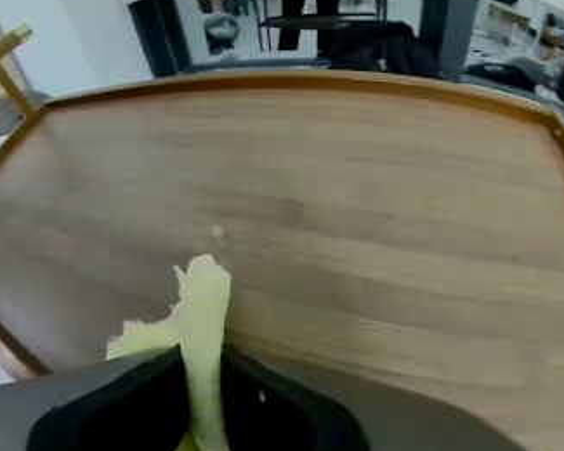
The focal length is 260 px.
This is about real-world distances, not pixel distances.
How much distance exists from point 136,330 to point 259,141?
15.4 centimetres

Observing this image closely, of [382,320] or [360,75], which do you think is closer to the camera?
[382,320]

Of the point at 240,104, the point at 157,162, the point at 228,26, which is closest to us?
the point at 157,162

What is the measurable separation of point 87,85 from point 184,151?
68.4cm

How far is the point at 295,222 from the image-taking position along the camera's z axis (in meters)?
0.154

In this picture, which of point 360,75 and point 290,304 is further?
point 360,75

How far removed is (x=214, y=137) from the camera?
7.99 inches

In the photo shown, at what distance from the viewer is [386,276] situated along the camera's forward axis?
134 mm

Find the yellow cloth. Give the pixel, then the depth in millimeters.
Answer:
(202, 302), 111 millimeters

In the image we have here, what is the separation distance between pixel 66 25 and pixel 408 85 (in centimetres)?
76.1

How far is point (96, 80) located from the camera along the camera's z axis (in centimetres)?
55.1

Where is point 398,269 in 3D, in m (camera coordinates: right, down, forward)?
(0.060, 0.022, 0.136)

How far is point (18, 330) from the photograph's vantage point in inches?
4.31

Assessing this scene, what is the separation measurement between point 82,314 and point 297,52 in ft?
4.017

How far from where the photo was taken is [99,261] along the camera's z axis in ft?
0.467

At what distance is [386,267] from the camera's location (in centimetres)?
13.7

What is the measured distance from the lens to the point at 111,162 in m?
0.198

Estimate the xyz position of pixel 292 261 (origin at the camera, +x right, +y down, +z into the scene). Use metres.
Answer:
(0.006, 0.019, 0.141)
